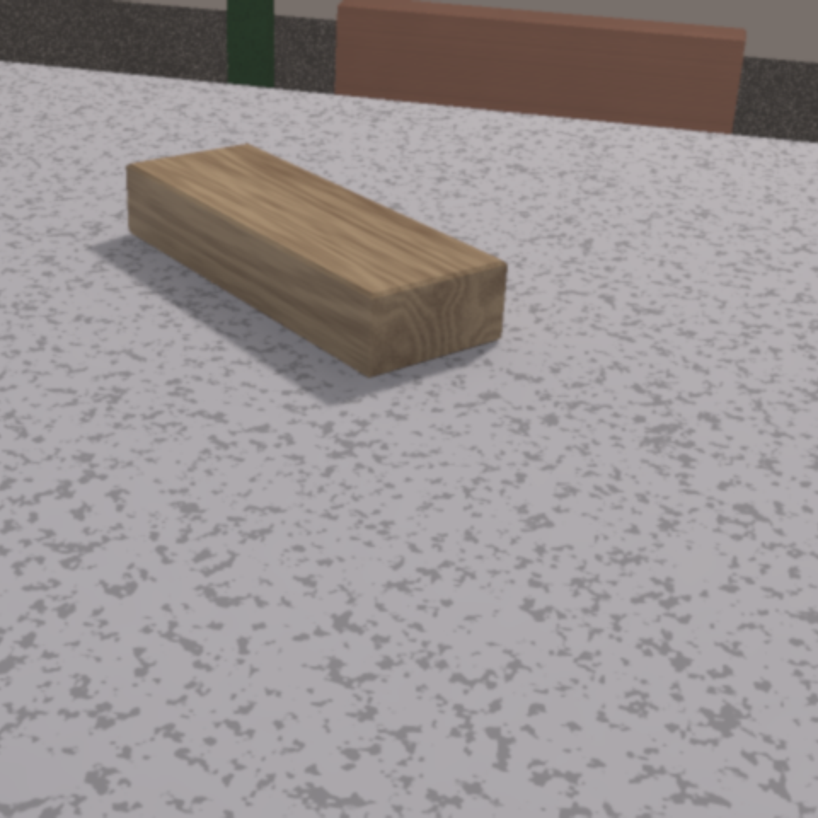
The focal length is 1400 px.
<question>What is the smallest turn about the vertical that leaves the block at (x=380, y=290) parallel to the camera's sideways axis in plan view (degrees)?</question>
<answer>52°</answer>
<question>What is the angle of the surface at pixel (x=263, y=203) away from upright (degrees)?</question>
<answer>90°</answer>
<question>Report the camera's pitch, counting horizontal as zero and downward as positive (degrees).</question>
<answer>27°</answer>
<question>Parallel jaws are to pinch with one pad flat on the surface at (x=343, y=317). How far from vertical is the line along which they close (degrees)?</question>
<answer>90°</answer>
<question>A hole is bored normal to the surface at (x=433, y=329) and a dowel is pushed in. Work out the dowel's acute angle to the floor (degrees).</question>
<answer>0°</answer>
